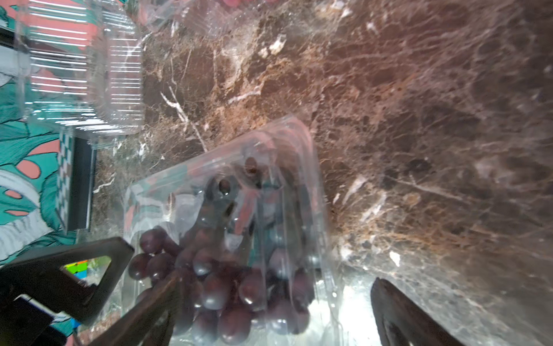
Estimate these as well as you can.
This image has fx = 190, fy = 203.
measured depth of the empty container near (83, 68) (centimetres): 20.5
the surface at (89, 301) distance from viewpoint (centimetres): 14.1
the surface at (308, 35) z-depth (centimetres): 15.4
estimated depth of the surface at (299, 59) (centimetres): 15.9
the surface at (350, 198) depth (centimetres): 13.8
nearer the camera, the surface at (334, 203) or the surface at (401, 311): surface at (401, 311)
